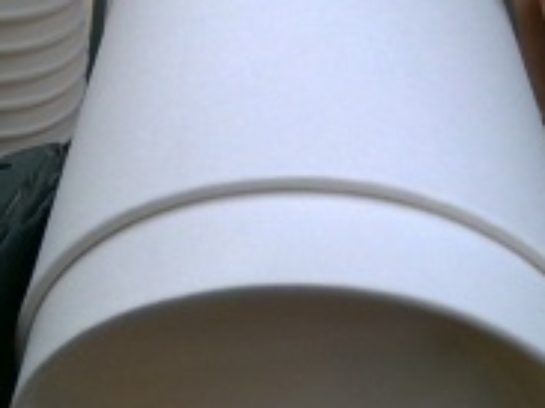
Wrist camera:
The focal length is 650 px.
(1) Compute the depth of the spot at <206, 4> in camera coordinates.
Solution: Roughly 8.2 cm.
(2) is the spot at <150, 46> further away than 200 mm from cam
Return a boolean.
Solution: False
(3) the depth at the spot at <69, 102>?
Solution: Roughly 28.5 cm.
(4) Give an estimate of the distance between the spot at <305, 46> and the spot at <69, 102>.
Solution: Roughly 23.3 cm.
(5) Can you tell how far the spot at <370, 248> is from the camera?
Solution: Roughly 5.8 cm.
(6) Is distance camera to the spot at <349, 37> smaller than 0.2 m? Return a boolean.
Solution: True
